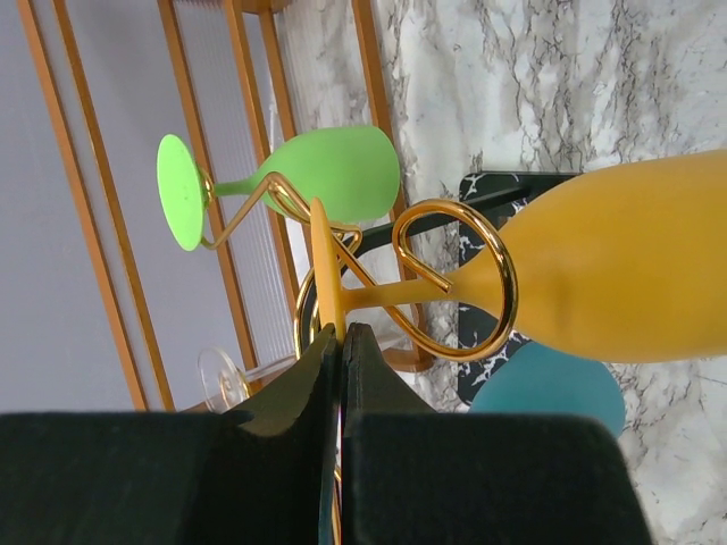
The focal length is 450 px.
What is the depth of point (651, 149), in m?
0.345
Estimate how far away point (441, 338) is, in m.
0.542
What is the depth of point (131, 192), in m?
0.495
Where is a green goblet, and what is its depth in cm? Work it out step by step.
Position in the image: (347, 165)
Edges: (159, 193), (399, 183)
Size in the image = √((399 - 159)² + (193 - 183)²) = 240 px
Physical size ≈ 18.2 cm
Distance = focal length · physical size / size in the image = 450 · 18.2 / 240 = 34.1 cm
